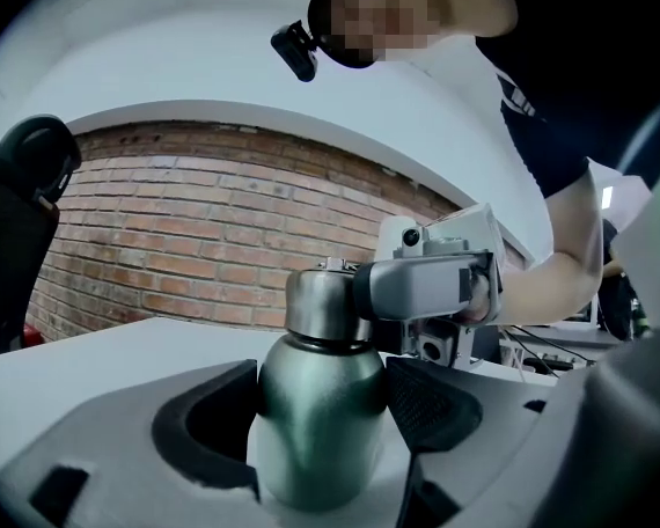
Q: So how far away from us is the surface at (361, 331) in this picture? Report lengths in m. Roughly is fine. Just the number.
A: 0.09
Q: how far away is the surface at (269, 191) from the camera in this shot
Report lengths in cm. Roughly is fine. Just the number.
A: 54
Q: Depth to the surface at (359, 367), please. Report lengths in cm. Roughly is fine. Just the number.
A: 9
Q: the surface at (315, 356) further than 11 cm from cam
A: no
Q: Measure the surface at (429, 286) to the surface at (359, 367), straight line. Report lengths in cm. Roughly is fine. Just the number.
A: 6
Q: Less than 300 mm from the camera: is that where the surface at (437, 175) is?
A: no
